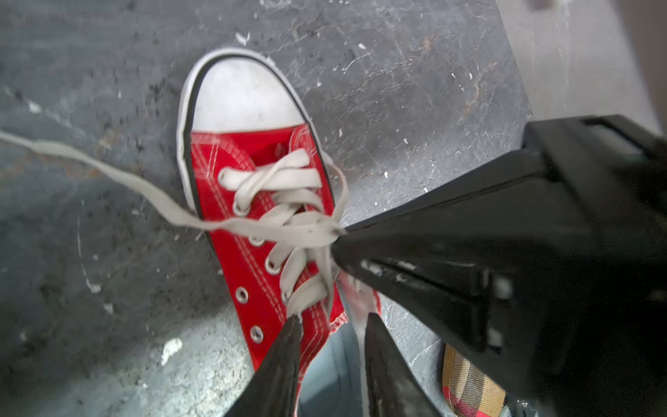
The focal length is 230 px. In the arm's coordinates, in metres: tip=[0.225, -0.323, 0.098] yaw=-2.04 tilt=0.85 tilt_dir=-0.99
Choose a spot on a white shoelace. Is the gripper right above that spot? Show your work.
White shoelace: at (309, 232)
Spot straight below the gripper: (316, 322)
Offset right in the picture ~ -0.011 m
Offset up in the picture ~ 0.037 m
Picture right, in the arm's axes = (cos(yaw), sin(yaw)) = (cos(-2.04), sin(-2.04)) = (-0.452, -0.892)
Picture up, in the arm's axes = (-sin(yaw), cos(yaw)) = (0.892, -0.452)
Move = offset right * picture right + offset up * picture up = -0.011 * (-0.452, -0.892) + 0.037 * (0.892, -0.452) = (0.038, -0.007) m
New position = tip + move = (0.225, -0.323) + (0.038, -0.007) = (0.263, -0.330) m
Length of the move = sqrt(0.038**2 + (-0.007)**2) = 0.039 m
Lined up (within 0.02 m)? 0.039 >= 0.02, so no
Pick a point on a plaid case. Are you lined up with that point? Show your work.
Plaid case: at (476, 397)
Spot straight below the gripper: (316, 322)
Offset right in the picture ~ 0.176 m
Offset up in the picture ~ -0.084 m
Picture right, in the arm's axes = (cos(yaw), sin(yaw)) = (cos(-2.04), sin(-2.04)) = (-0.452, -0.892)
Picture up, in the arm's axes = (-sin(yaw), cos(yaw)) = (0.892, -0.452)
Move = offset right * picture right + offset up * picture up = 0.176 * (-0.452, -0.892) + (-0.084) * (0.892, -0.452) = (-0.154, -0.119) m
New position = tip + move = (0.225, -0.323) + (-0.154, -0.119) = (0.071, -0.442) m
Length of the move = sqrt((-0.154)**2 + (-0.119)**2) = 0.195 m
Lined up (within 0.02 m)? 0.195 >= 0.02, so no
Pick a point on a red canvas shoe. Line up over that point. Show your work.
Red canvas shoe: at (246, 131)
Spot straight below the gripper: (316, 322)
Offset right in the picture ~ -0.035 m
Offset up in the picture ~ 0.095 m
Picture right, in the arm's axes = (cos(yaw), sin(yaw)) = (cos(-2.04), sin(-2.04)) = (-0.452, -0.892)
Picture up, in the arm's axes = (-sin(yaw), cos(yaw)) = (0.892, -0.452)
Move = offset right * picture right + offset up * picture up = -0.035 * (-0.452, -0.892) + 0.095 * (0.892, -0.452) = (0.101, -0.012) m
New position = tip + move = (0.225, -0.323) + (0.101, -0.012) = (0.326, -0.335) m
Length of the move = sqrt(0.101**2 + (-0.012)**2) = 0.102 m
Lined up before the move (within 0.02 m)? 0.102 >= 0.02, so no
